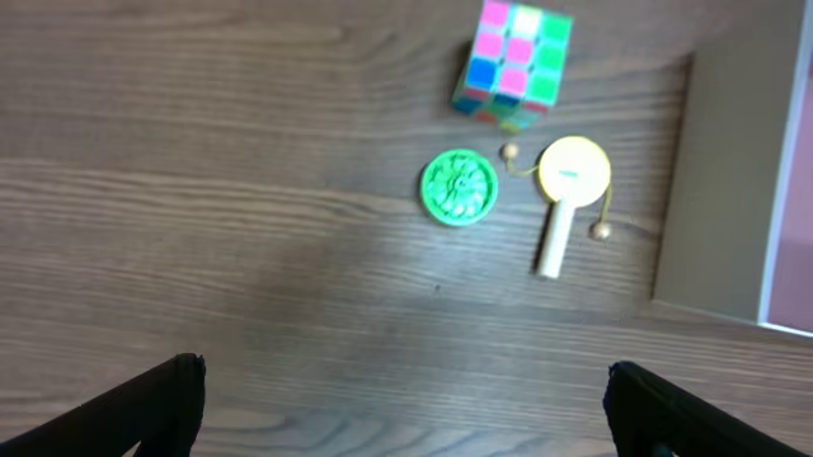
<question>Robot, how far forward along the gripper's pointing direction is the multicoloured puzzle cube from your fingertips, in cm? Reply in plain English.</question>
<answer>Estimated 18.8 cm.</answer>
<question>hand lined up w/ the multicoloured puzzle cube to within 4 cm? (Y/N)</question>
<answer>N</answer>
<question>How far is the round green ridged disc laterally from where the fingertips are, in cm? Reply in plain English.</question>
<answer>For the round green ridged disc: 3.4 cm to the right.</answer>
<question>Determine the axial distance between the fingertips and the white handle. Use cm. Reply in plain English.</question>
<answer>18.7 cm forward.</answer>
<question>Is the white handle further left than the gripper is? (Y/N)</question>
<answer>N</answer>
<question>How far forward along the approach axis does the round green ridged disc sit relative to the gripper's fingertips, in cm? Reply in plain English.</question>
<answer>19.3 cm.</answer>
